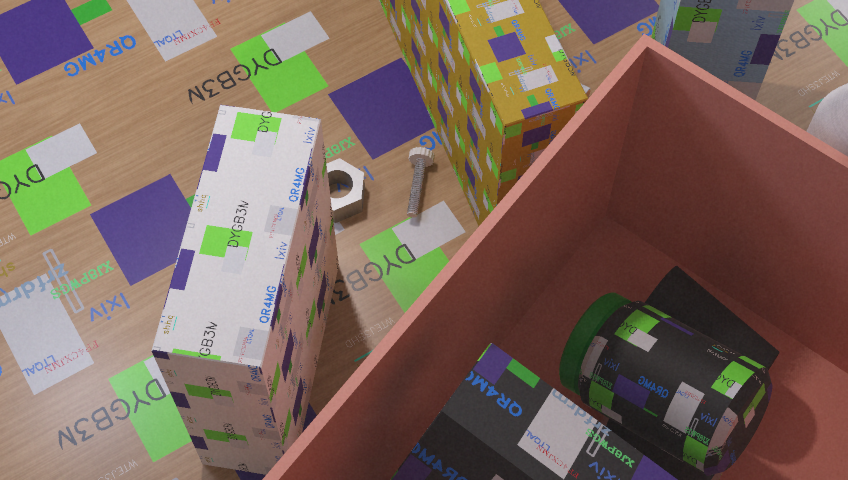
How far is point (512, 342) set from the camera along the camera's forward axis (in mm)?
990

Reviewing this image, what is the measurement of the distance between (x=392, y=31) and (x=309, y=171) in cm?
31.7

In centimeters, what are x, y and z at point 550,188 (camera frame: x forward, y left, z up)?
(84.7, -7.7, 3.1)

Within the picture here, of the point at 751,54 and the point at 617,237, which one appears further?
the point at 617,237

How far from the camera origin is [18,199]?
1.046m

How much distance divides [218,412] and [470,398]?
0.173 meters

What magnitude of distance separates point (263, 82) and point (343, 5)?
9.6cm

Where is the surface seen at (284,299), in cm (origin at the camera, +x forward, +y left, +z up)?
(80.9, 8.1, -3.5)

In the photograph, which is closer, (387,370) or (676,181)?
(387,370)

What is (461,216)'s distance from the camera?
1.040 m

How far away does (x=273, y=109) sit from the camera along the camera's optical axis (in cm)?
108.3

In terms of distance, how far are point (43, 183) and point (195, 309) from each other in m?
0.323

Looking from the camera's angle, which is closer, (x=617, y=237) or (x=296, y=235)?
(x=296, y=235)

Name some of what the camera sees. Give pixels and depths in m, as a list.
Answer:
- box [251,289]: 0.789 m

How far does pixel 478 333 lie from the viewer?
91.1 centimetres

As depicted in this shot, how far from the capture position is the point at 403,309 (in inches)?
39.57

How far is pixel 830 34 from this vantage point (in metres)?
1.115

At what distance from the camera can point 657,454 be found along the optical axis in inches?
35.96
